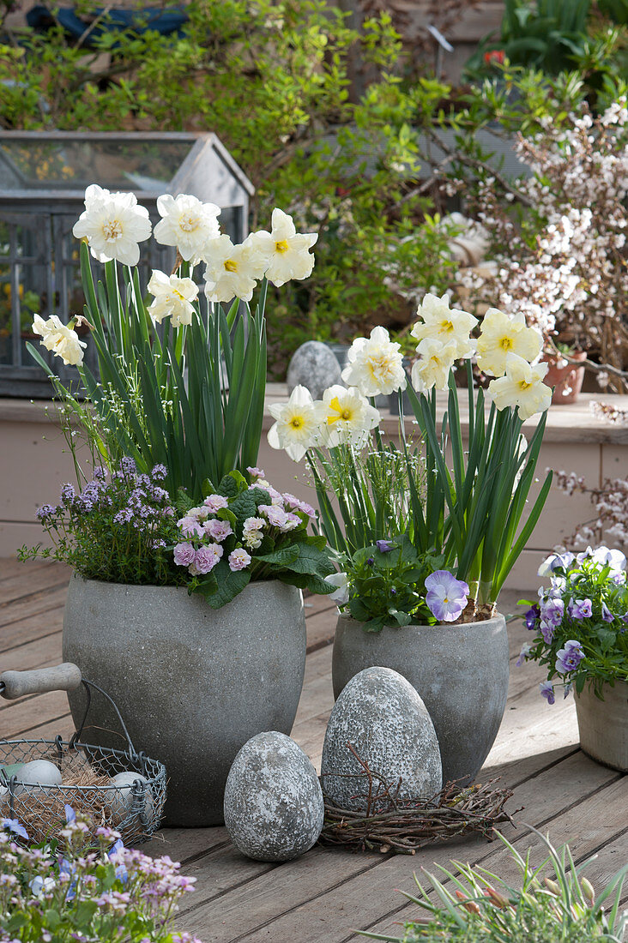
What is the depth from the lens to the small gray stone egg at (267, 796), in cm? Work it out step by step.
Edges: (273, 731), (273, 861)
True size across the view: about 14.8 cm
Size in the image = 861 - 731 = 130 px
Focal length: about 2560 px
Distance = focal length * true size / size in the image = 2560 * 14.8 / 130 = 291.4 cm
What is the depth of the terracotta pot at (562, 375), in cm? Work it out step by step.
Edges: (570, 353), (570, 404)
True size across the view: about 8.9 cm
Size in the image = 404 - 353 = 51 px
Distance = focal length * true size / size in the image = 2560 * 8.9 / 51 = 446.7 cm
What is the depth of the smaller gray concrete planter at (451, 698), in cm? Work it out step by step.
Edges: (333, 693), (507, 693)
True size across the view: about 20.9 cm
Size in the image = 507 - 333 = 174 px
Distance = focal length * true size / size in the image = 2560 * 20.9 / 174 = 307.5 cm
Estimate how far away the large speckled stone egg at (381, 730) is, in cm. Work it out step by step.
Edges: (380, 666), (380, 809)
True size across the view: about 16.6 cm
Size in the image = 809 - 666 = 143 px
Distance = focal length * true size / size in the image = 2560 * 16.6 / 143 = 297.2 cm
